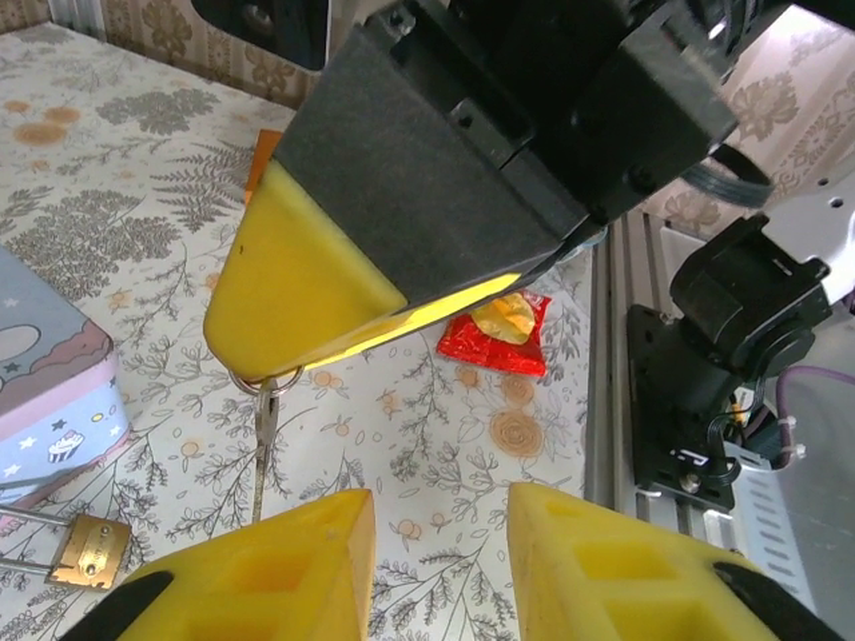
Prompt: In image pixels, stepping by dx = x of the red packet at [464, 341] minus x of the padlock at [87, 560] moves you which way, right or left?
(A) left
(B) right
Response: B

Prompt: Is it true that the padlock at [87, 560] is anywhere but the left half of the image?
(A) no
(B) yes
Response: A

